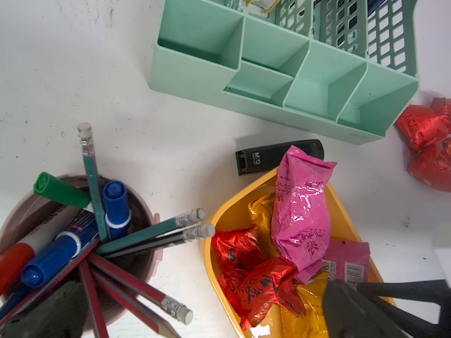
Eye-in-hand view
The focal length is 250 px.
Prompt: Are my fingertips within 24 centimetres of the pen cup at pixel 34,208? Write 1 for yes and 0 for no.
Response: 1

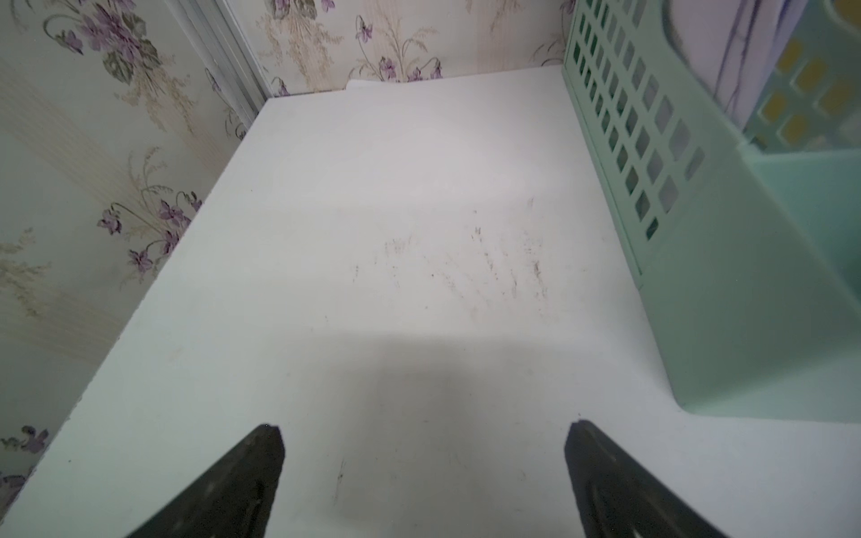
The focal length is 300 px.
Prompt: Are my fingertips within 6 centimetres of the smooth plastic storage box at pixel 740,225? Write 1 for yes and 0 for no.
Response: 0

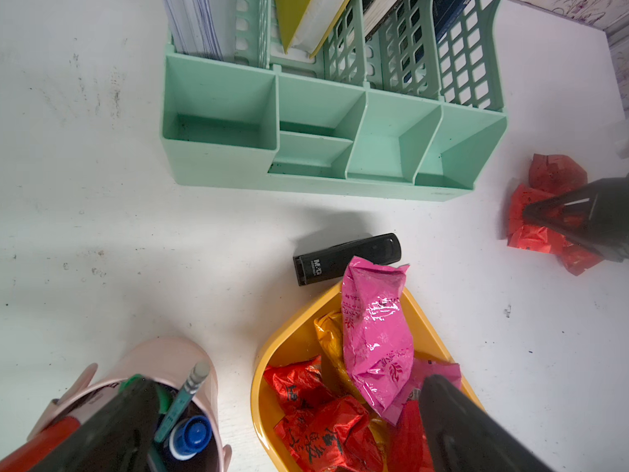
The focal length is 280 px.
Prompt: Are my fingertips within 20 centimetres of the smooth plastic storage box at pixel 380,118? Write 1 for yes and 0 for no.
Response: 0

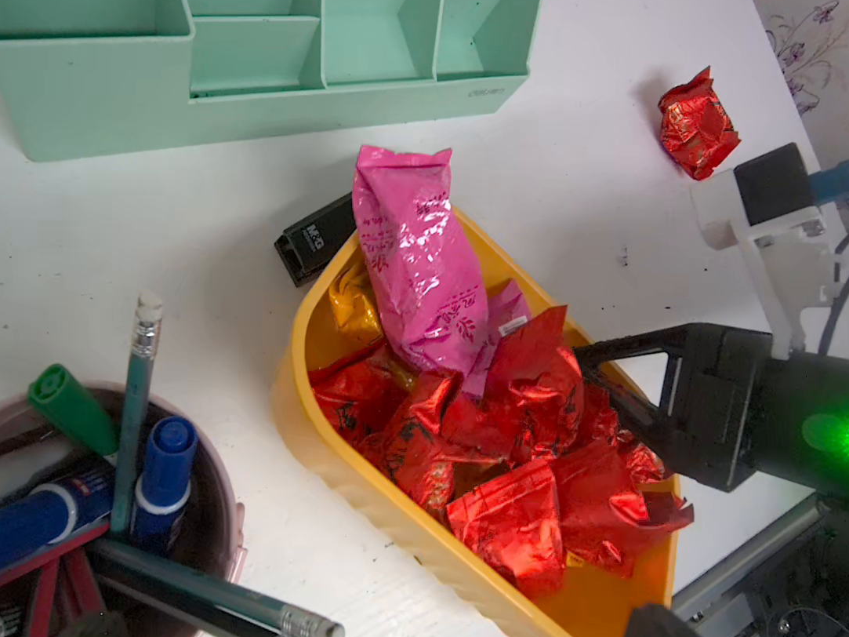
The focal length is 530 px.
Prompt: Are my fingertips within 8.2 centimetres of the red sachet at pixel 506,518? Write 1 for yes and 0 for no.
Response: 0

